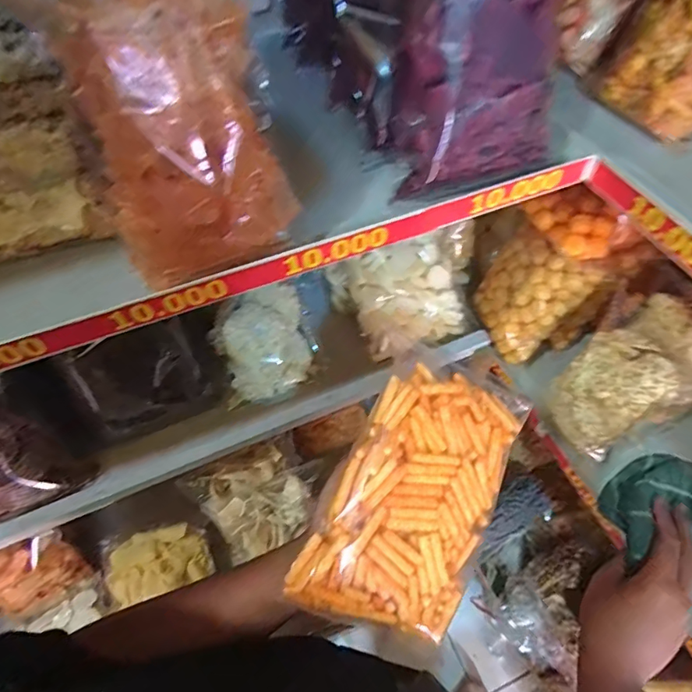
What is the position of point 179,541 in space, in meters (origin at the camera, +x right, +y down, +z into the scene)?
(-0.280, 0.330, 0.797)

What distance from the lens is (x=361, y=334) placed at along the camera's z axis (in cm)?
69.5

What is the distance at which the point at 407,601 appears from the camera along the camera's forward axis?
38.7cm

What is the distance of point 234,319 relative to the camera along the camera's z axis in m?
0.66

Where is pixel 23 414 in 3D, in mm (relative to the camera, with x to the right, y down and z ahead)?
(-382, 81, 561)

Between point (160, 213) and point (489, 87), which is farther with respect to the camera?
point (489, 87)

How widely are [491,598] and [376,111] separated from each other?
1.04 meters

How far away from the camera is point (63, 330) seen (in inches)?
13.89

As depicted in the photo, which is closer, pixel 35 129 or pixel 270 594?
pixel 35 129

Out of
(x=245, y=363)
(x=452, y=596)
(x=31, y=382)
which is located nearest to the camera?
(x=452, y=596)

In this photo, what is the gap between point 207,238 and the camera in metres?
0.34

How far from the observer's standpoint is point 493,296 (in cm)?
70.2

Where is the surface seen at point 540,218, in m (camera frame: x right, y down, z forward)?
(0.228, -0.150, 0.556)

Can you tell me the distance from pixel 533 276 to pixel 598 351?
12.6 centimetres

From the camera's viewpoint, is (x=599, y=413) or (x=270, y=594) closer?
(x=270, y=594)

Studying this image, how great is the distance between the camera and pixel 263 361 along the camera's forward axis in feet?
2.22

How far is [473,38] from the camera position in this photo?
1.126 ft

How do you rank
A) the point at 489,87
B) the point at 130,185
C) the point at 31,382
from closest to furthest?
the point at 130,185, the point at 489,87, the point at 31,382

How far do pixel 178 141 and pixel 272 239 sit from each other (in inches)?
3.78

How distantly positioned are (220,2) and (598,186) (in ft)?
1.15

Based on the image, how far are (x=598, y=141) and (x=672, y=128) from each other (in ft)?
0.22

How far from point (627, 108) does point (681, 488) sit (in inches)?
15.13

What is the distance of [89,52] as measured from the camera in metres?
0.27
